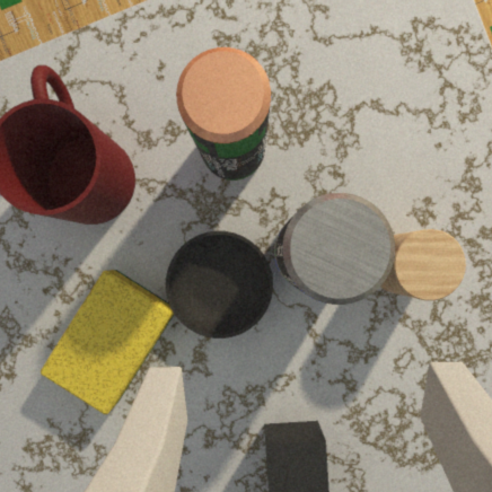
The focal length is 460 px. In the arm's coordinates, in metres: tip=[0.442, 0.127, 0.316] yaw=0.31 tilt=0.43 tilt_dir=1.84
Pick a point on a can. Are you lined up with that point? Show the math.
Can: pixel (336, 248)
Spot straight below the gripper: (269, 301)
Error right in the image ≈ 0.037 m
Error up in the image ≈ 0.039 m
Image right, in the arm's axes = (cos(yaw), sin(yaw)) = (cos(0.31), sin(0.31)) = (0.952, 0.305)
Image up, in the arm's axes = (-sin(yaw), cos(yaw)) = (-0.305, 0.952)
Move = error right * image right + error up * image up = 0.037 * (0.952, 0.305) + 0.039 * (-0.305, 0.952) = (0.023, 0.048) m
Goal = tip + move = (0.442, 0.127) + (0.023, 0.048) = (0.465, 0.175) m
Length of the move = sqrt(0.023^2 + 0.048^2) = 0.053 m
Lined up (within 0.02 m)? 0.053 >= 0.02, so no
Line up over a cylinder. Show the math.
Cylinder: pixel (425, 265)
Spot straight below the gripper: (269, 301)
Error right in the image ≈ 0.107 m
Error up in the image ≈ 0.027 m
Image right, in the arm's axes = (cos(yaw), sin(yaw)) = (cos(0.31), sin(0.31)) = (0.952, 0.305)
Image up, in the arm's axes = (-sin(yaw), cos(yaw)) = (-0.305, 0.952)
Move = error right * image right + error up * image up = 0.107 * (0.952, 0.305) + 0.027 * (-0.305, 0.952) = (0.094, 0.058) m
Goal = tip + move = (0.442, 0.127) + (0.094, 0.058) = (0.536, 0.185) m
Length of the move = sqrt(0.094^2 + 0.058^2) = 0.110 m
Already lined up (within 0.02 m)? 0.110 >= 0.02, so no
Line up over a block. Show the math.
Block: pixel (298, 482)
Spot straight below the gripper: (269, 301)
Error right in the image ≈ 0.018 m
Error up in the image ≈ -0.136 m
Image right, in the arm's axes = (cos(yaw), sin(yaw)) = (cos(0.31), sin(0.31)) = (0.952, 0.305)
Image up, in the arm's axes = (-sin(yaw), cos(yaw)) = (-0.305, 0.952)
Move = error right * image right + error up * image up = 0.018 * (0.952, 0.305) + (-0.136) * (-0.305, 0.952) = (0.059, -0.124) m
Goal = tip + move = (0.442, 0.127) + (0.059, -0.124) = (0.501, 0.003) m
Length of the move = sqrt(0.059^2 + (-0.124)^2) = 0.137 m
Already lined up (within 0.02 m)? 0.137 >= 0.02, so no
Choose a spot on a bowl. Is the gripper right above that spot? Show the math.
Bowl: pixel (219, 284)
Spot straight below the gripper: (269, 301)
Error right in the image ≈ -0.041 m
Error up in the image ≈ 0.013 m
Image right, in the arm's axes = (cos(yaw), sin(yaw)) = (cos(0.31), sin(0.31)) = (0.952, 0.305)
Image up, in the arm's axes = (-sin(yaw), cos(yaw)) = (-0.305, 0.952)
Move = error right * image right + error up * image up = -0.041 * (0.952, 0.305) + 0.013 * (-0.305, 0.952) = (-0.043, 0.000) m
Goal = tip + move = (0.442, 0.127) + (-0.043, 0.000) = (0.399, 0.127) m
Length of the move = sqrt((-0.043)^2 + 0.000^2) = 0.043 m
Lined up (within 0.02 m)? 0.043 >= 0.02, so no
